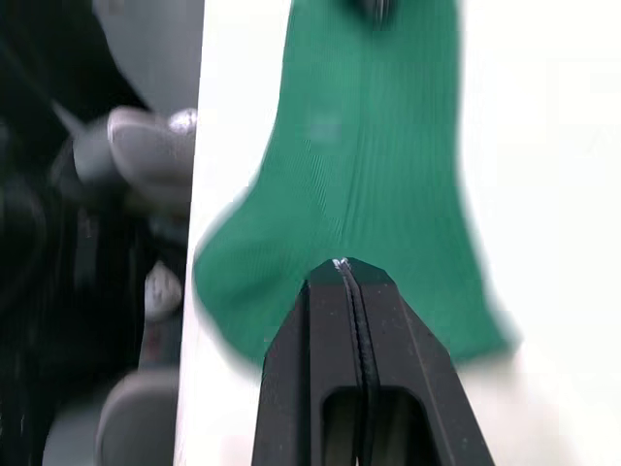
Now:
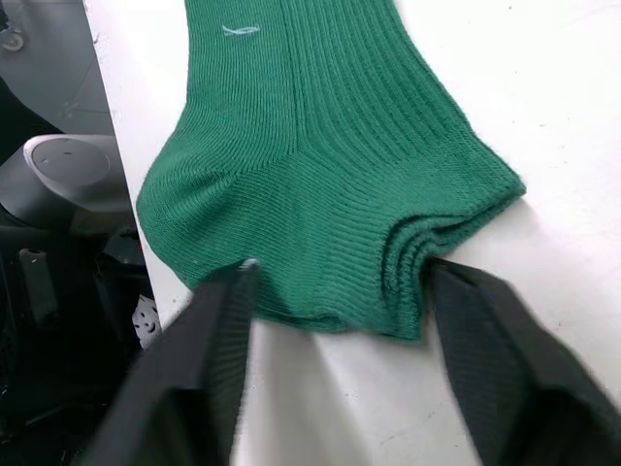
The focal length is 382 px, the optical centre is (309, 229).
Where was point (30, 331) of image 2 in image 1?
[67, 295]
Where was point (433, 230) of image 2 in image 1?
hidden
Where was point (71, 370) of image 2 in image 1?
[88, 338]
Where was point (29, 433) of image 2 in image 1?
[39, 381]
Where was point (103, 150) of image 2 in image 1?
[173, 144]
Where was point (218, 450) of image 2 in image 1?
on the gripper
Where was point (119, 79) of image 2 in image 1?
[211, 120]
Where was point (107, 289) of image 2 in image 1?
[138, 272]
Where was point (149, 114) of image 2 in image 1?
[227, 162]
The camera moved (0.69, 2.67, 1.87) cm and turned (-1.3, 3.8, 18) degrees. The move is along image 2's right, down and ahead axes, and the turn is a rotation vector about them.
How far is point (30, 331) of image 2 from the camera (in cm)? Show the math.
Match in image 1: (67, 295)
Lens distortion: small
Corrected for the turn = (67, 295) rotated by (1.3, -3.8, -18) degrees = (65, 367)
Parallax in y = 367 − 331 = 36 px
Pixels from centre = 367 − 229 = 138 px
Depth = (focal length × move down − pixels from centre × move ahead) ÷ parallax = (382 × 2.67 − 138 × 1.87) ÷ 36 = (1019.94 − 258.06) ÷ 36 = 761.88 ÷ 36 = 21.2 cm
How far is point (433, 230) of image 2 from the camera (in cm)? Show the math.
Match in image 1: hidden, so can't triangulate
Depth by eye ≈ 9.8 cm
